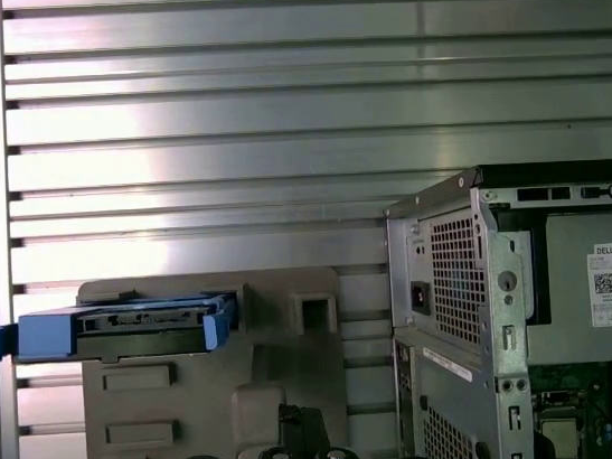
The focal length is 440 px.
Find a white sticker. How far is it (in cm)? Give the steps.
Location: (610, 284)
Opposite edges: (609, 243), (609, 326)
Apparent span = 326 - 243 = 83 px
True span ≈ 4.2 cm
Depth = focal length * true span / apparent span = 440 * 4.2 / 83 = 22.3 cm
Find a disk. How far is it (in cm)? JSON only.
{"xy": [146, 325], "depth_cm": 22.3}
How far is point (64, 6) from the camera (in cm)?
38.2
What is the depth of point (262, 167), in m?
0.383
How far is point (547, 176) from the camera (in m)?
0.216
